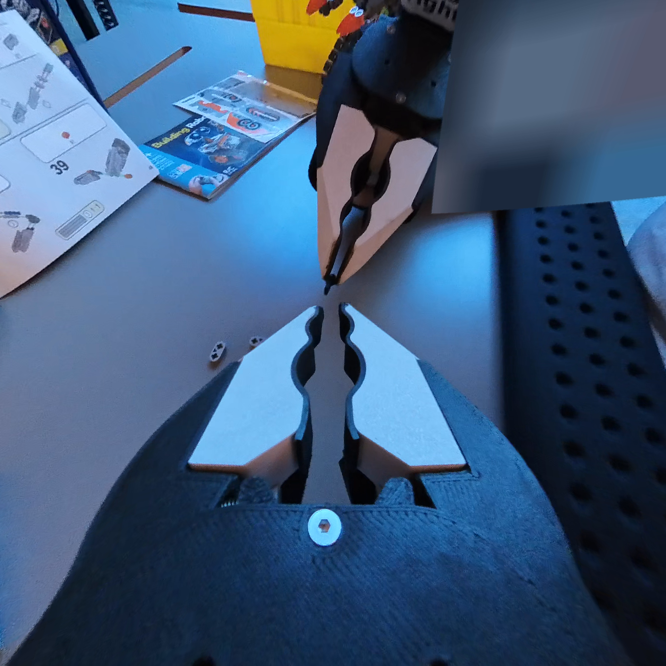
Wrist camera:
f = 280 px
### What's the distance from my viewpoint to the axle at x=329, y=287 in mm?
176 mm

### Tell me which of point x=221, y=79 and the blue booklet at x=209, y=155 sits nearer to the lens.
The blue booklet at x=209, y=155

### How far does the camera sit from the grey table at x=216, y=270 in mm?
238 mm

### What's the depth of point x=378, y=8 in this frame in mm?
244 mm

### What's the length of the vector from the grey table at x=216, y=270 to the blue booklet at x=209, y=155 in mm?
171 mm

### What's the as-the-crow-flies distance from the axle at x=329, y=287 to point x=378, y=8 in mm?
267 mm

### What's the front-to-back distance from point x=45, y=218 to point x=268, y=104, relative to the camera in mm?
154 mm

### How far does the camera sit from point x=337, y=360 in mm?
201 mm

